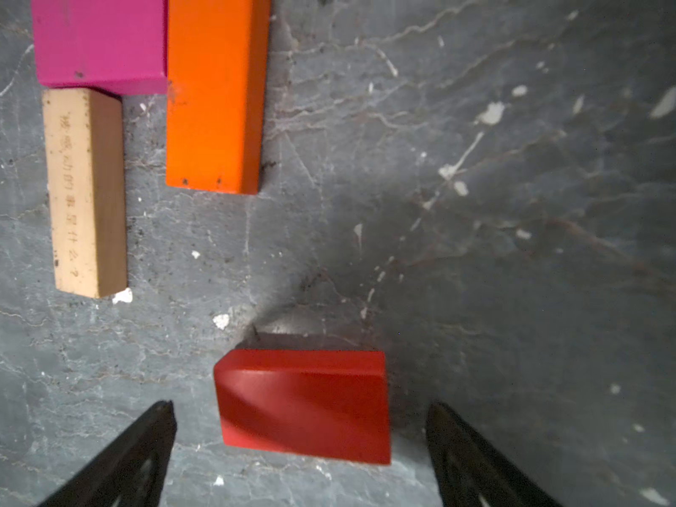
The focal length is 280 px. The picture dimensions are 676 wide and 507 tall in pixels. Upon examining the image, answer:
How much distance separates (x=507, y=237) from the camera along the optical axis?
9.0 centimetres

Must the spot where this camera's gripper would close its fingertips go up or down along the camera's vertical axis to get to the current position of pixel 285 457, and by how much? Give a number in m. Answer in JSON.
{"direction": "down", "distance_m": 0.027}

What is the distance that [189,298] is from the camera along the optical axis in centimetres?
11.3

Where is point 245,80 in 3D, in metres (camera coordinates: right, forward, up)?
(-0.028, 0.083, 0.049)

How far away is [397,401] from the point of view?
0.337 ft

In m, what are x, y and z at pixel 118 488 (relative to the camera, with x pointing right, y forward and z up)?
(-0.052, 0.061, -0.052)

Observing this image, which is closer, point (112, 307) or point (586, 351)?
point (586, 351)

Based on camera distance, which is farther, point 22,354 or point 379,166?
point 22,354

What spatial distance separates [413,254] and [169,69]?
3.78 inches

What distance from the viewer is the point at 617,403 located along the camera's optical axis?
0.299 ft

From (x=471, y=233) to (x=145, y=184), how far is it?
0.404 ft

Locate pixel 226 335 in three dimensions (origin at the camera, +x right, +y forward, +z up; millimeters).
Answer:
(-46, 112, -32)

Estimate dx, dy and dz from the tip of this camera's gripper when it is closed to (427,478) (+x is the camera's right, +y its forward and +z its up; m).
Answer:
(0.042, 0.010, -0.023)

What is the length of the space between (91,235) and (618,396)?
0.596ft

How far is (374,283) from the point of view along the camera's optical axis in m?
0.099

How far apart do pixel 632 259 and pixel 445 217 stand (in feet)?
0.154

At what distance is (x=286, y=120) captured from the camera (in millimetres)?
96

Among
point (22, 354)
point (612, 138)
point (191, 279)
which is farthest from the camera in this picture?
point (22, 354)

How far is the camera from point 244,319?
109mm

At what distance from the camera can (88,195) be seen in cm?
9.9

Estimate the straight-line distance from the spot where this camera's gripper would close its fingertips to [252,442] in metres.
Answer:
0.023

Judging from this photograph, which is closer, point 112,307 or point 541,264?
point 541,264

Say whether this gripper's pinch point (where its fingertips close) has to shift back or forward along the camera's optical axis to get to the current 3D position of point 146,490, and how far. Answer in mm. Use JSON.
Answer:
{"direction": "back", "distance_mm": 20}

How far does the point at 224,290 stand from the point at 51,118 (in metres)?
0.091

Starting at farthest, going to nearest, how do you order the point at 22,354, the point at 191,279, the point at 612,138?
the point at 22,354, the point at 191,279, the point at 612,138

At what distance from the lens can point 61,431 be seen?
140 mm

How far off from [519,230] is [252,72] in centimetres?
9.1
